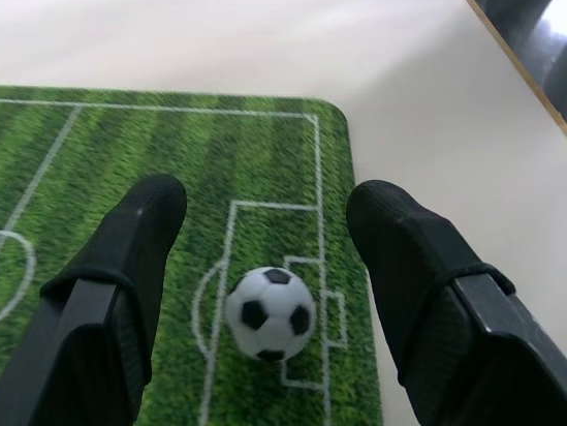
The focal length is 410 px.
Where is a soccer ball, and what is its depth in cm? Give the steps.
Location: (269, 311)
Opposite edges: (252, 270), (290, 357)
Size in pixels = sqrt((290 - 252)^2 + (357 - 270)^2) = 95 px
Real size ≈ 2.6 cm
Depth = focal length * real size / size in pixels = 410 * 2.6 / 95 = 11.2 cm
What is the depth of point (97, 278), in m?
0.066
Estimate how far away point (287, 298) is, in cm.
11.0
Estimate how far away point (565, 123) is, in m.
0.173
